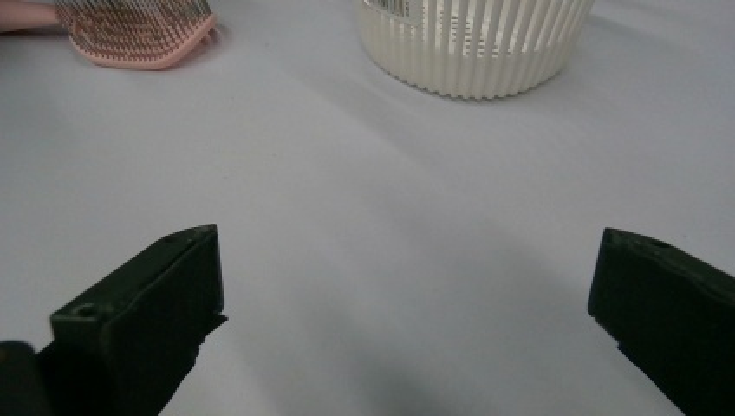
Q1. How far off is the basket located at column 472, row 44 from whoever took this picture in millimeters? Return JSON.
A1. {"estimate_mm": 199}

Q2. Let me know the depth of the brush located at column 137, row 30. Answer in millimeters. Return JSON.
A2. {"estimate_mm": 292}

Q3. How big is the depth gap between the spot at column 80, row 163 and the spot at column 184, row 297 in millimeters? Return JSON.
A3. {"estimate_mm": 154}

